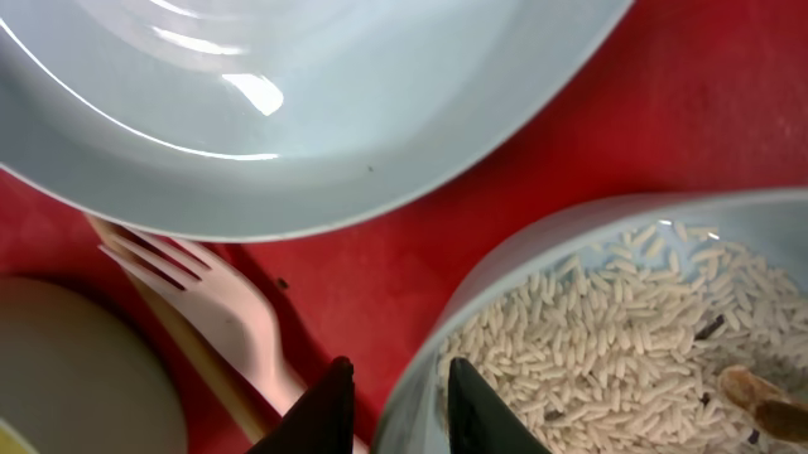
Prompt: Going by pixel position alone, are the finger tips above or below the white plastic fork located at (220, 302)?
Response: below

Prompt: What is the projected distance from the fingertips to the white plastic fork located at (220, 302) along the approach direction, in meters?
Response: 0.028

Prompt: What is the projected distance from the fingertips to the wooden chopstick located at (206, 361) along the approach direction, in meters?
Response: 0.024

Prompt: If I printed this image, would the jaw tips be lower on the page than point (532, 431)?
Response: no

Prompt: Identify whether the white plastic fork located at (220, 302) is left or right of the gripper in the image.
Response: left

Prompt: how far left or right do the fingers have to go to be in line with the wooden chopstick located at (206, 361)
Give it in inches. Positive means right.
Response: -2.3

